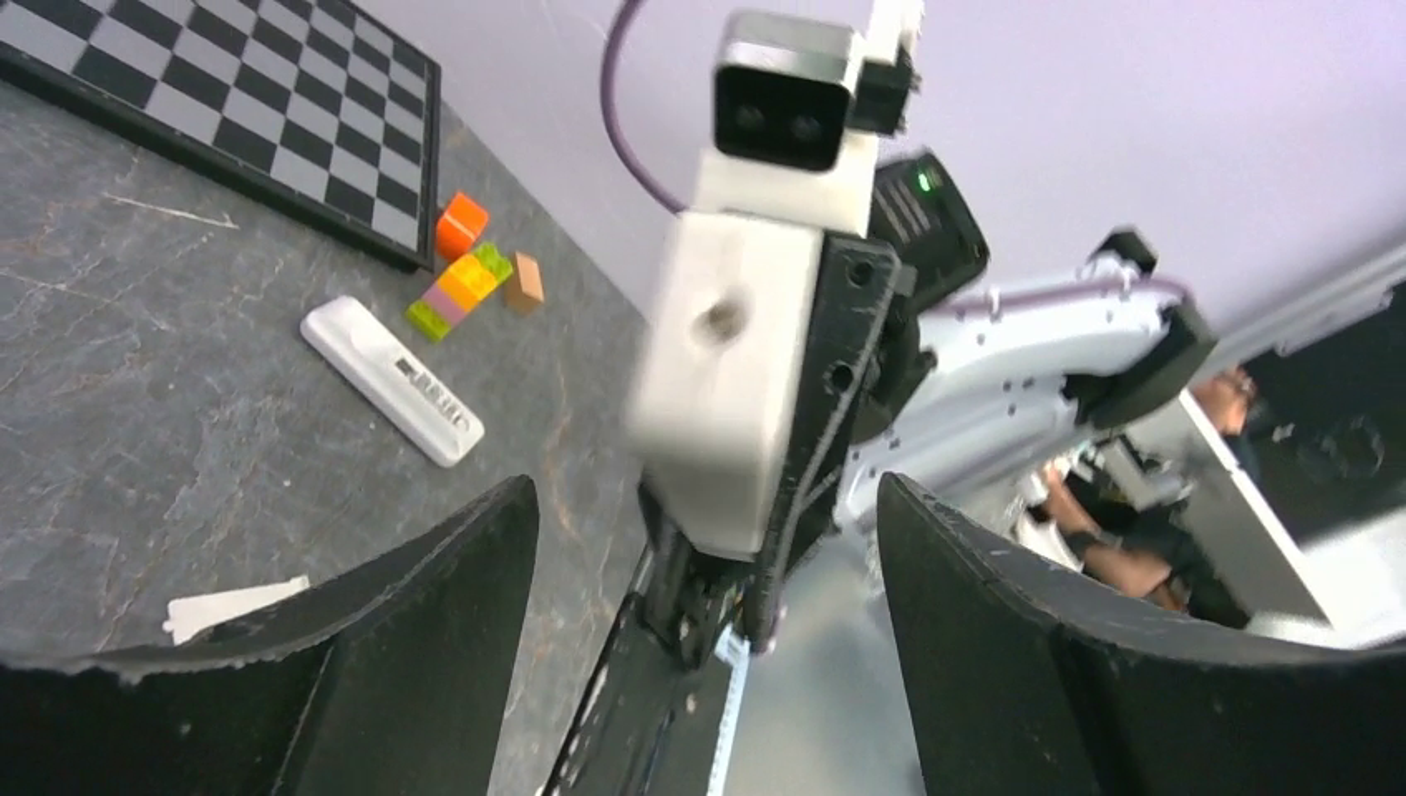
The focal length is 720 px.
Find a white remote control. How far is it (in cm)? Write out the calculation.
Position in the image: (344, 330)
Edges: (318, 306), (466, 452)
Span in the image = √((466 − 318)² + (452 − 306)²) = 208 px
Physical span ≈ 13.1 cm
Depth = focal length × physical span ÷ span in the image = 720 × 13.1 ÷ 208 = 45.3 cm
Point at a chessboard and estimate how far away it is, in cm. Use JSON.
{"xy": [271, 90], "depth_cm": 52.2}
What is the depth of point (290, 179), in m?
0.49
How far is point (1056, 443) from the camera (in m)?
0.53
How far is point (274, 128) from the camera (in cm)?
50.5
